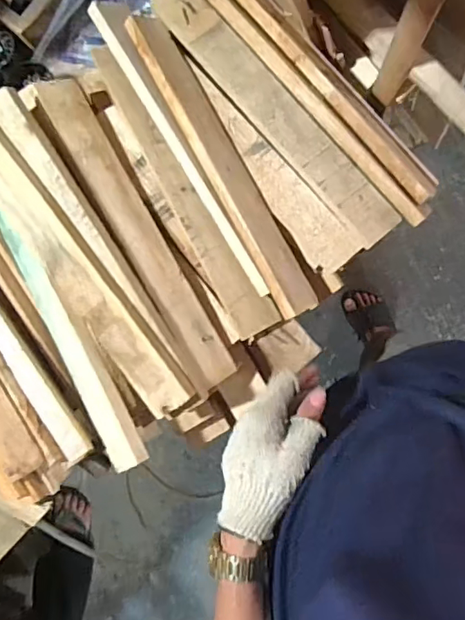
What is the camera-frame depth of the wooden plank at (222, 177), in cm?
54.7
